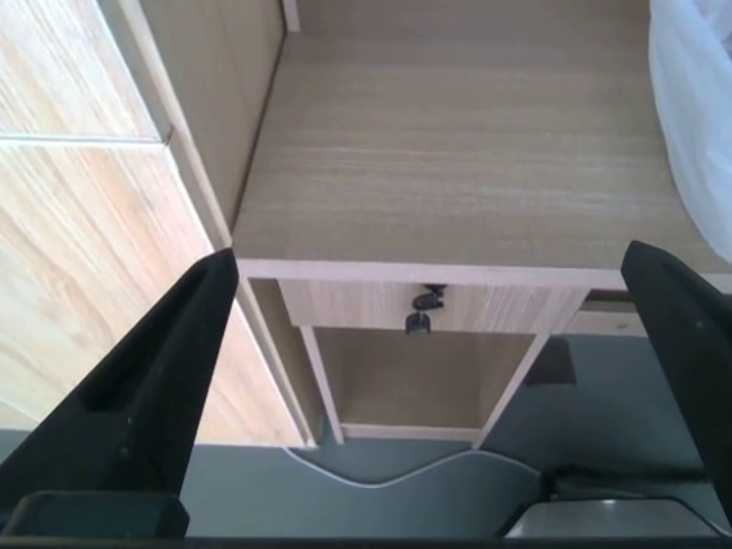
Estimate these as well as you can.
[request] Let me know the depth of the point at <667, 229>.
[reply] 40.2cm
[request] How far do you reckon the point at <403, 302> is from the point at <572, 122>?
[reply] 23.7cm
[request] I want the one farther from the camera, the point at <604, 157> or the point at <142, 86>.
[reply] the point at <604, 157>
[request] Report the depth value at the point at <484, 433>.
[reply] 85.2cm
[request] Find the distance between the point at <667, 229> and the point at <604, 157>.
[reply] 8.7cm
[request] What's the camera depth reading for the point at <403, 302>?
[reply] 43.9cm
